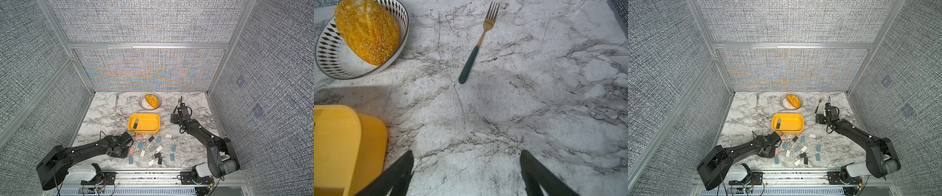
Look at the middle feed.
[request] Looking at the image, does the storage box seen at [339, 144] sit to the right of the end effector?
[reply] No.
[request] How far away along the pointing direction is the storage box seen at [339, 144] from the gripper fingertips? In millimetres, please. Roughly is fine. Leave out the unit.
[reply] 81
